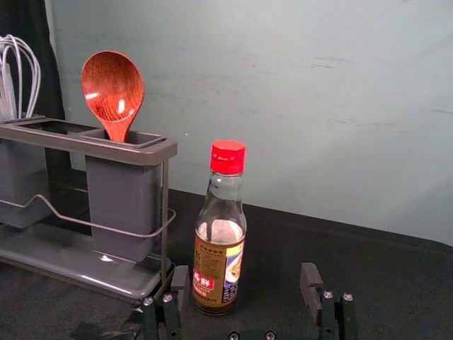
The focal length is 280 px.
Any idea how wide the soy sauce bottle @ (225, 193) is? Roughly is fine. about 5 centimetres
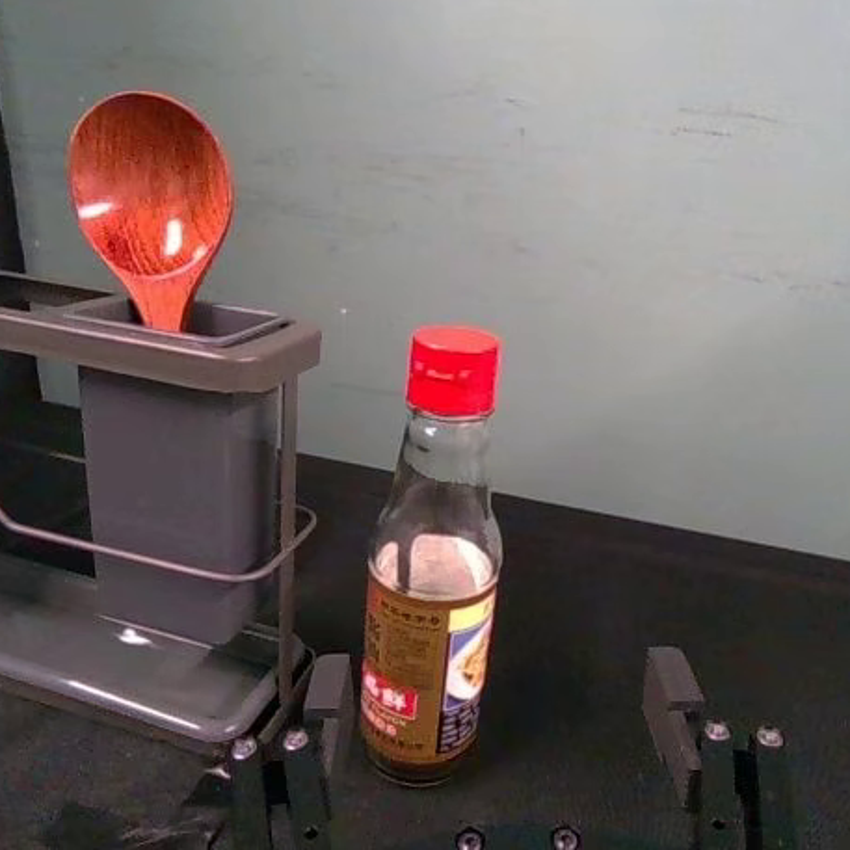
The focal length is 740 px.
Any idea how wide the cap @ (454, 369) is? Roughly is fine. about 3 centimetres
